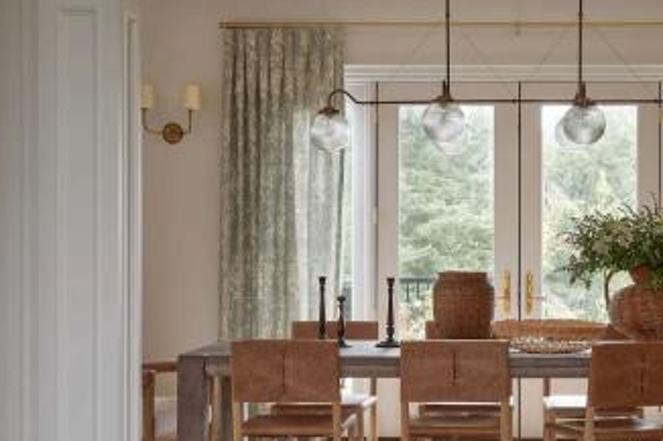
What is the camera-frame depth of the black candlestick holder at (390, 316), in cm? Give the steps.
Opposite edges: (395, 278), (387, 348)
Real size across the view ≈ 34.8 cm
Size in the image = √((395 − 387)² + (348 − 278)²) = 70 px
Focal length ≈ 1130 px
Distance = focal length × real size ÷ size in the image = 1130 × 34.8 ÷ 70 = 561.8 cm
